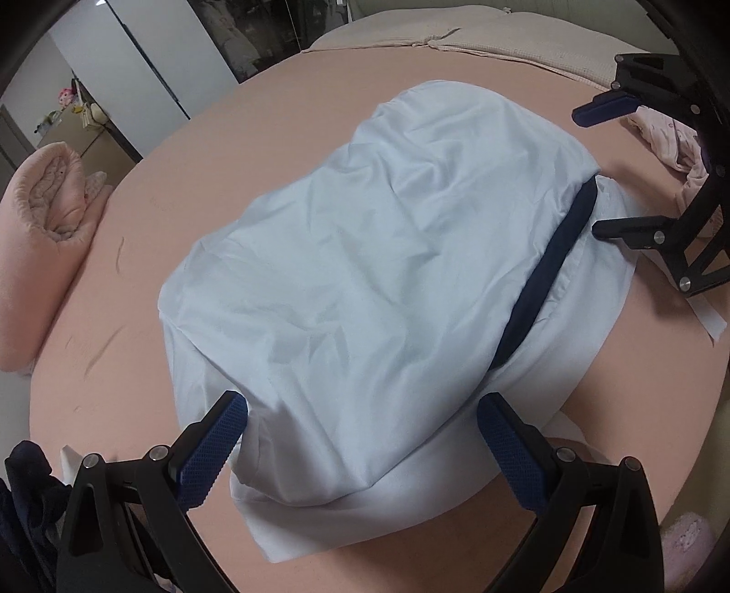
How far does the camera sit from the spot at (305, 271) (mm)?

Around 168 mm

What is the distance between the camera and the spot at (441, 494) (mm)?

Around 108 mm

Which is nearest the camera out of the spot at (365, 386) and the spot at (154, 493)?

The spot at (154, 493)

Guess how far the spot at (439, 262) is from the lens. Give it in mm.

Around 146 mm

distance camera the spot at (190, 501)
Give it in mm.

Around 59 mm

Given 40 mm, is the spot at (578, 444) nearer the camera than that? Reply YES or NO.

NO

